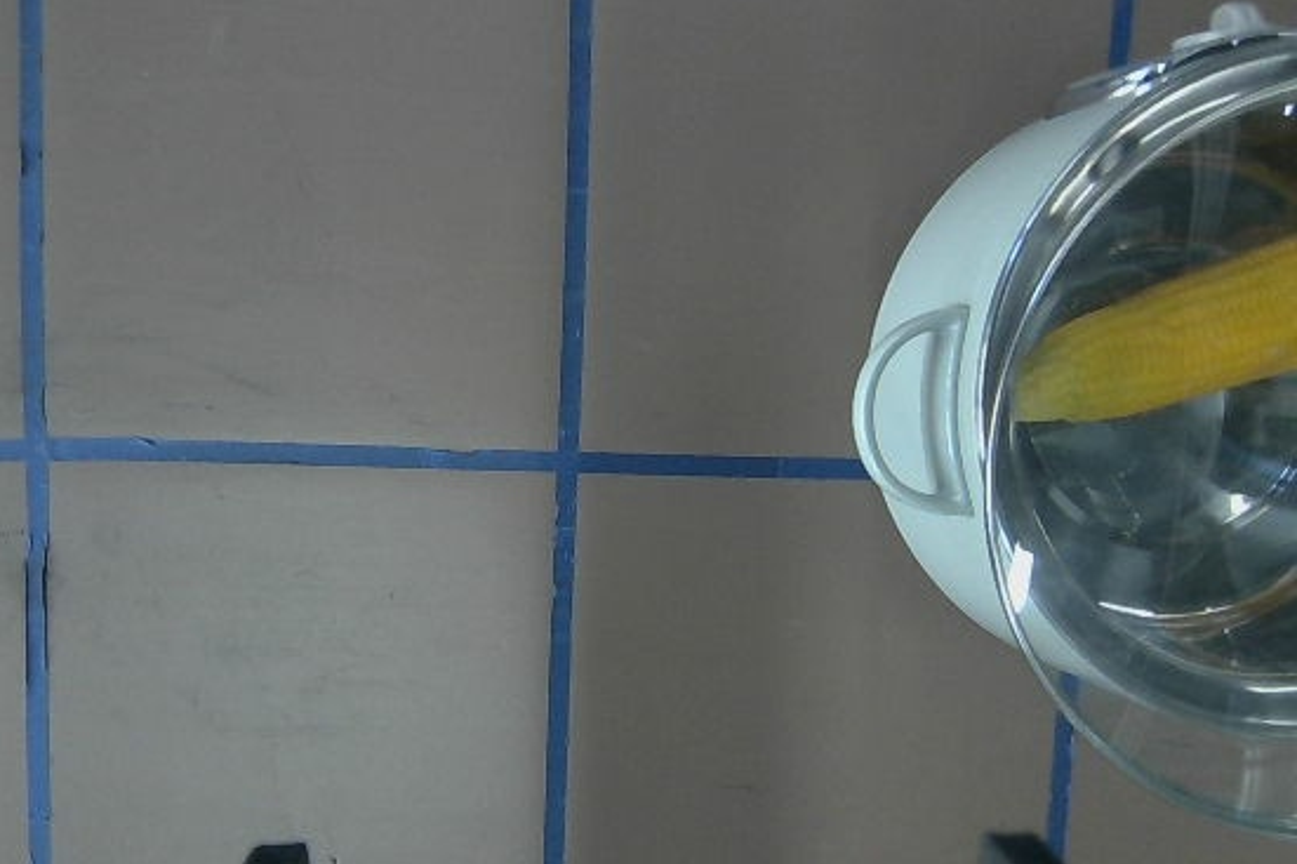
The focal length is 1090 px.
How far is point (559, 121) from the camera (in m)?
0.484
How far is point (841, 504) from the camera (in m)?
0.503
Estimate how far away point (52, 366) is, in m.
0.489
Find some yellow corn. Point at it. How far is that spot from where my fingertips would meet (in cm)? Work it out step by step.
Where the fingertips would meet: at (634, 863), depth ~ 16.0 cm
Yellow corn: at (1215, 328), depth ~ 40.5 cm
Ahead = object depth - fingertip depth = 40.5 - 16.0 = 24.5 cm
Right of the fingertips ~ 23.5 cm
Down from the fingertips ~ -11.0 cm
Straight-line distance = sqrt(ahead**2 + right**2 + down**2) = sqrt(24.5**2 + 23.5**2 + (-11.0)**2) = 35.7 cm
